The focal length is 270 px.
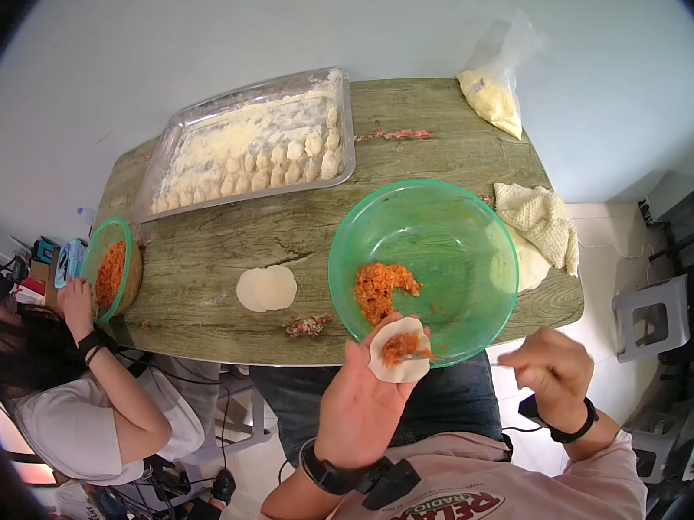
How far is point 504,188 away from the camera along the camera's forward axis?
1.277 ft

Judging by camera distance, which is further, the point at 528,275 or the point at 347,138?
the point at 347,138

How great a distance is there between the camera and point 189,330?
0.392 meters

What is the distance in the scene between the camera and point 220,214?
457 millimetres

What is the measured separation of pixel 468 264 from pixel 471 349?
145mm

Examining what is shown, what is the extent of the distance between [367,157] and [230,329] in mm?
375

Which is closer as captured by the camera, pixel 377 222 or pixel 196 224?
pixel 377 222

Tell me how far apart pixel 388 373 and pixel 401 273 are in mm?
156

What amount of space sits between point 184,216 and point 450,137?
553 mm

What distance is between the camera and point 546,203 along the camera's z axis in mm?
335

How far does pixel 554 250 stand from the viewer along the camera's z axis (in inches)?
12.93

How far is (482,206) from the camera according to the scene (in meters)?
0.318

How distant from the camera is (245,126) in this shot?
523 millimetres

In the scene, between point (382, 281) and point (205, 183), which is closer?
point (382, 281)

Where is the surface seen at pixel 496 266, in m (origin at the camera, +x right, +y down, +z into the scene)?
(0.198, 0.010, 0.316)

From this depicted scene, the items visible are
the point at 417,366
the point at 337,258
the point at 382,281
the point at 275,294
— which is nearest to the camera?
the point at 417,366

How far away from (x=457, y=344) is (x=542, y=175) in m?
0.379

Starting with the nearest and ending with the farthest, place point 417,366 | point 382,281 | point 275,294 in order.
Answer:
point 417,366 → point 382,281 → point 275,294

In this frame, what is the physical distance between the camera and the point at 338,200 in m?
0.429

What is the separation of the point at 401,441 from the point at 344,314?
240mm

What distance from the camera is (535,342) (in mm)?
166

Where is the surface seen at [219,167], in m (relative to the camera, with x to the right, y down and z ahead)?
(-0.272, -0.193, 0.494)

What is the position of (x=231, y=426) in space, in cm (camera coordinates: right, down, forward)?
(-53.6, 76.5, 96.2)
